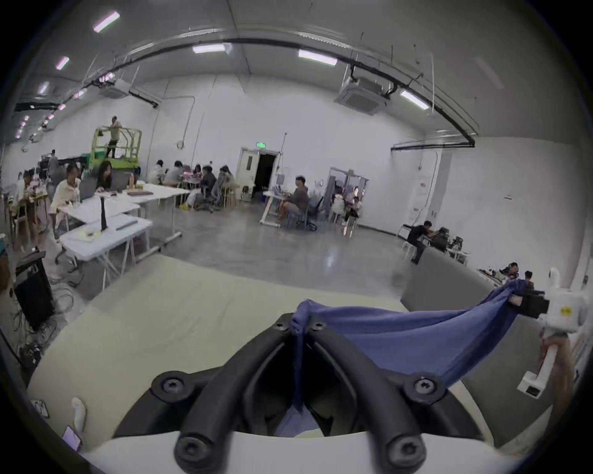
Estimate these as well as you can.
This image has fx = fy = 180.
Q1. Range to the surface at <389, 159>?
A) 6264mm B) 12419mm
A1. A

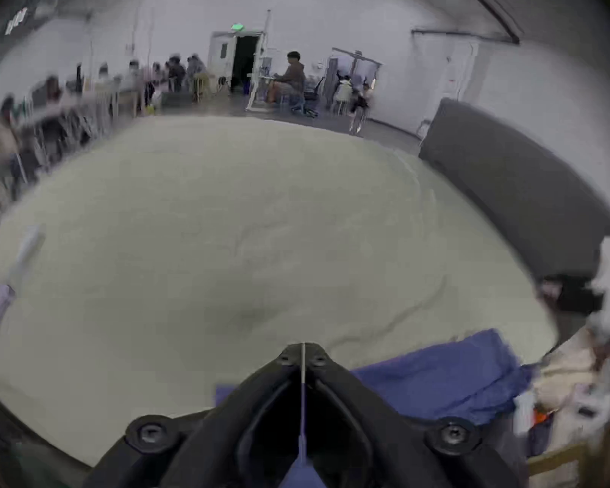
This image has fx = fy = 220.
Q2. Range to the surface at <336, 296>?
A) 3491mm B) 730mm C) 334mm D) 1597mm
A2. C

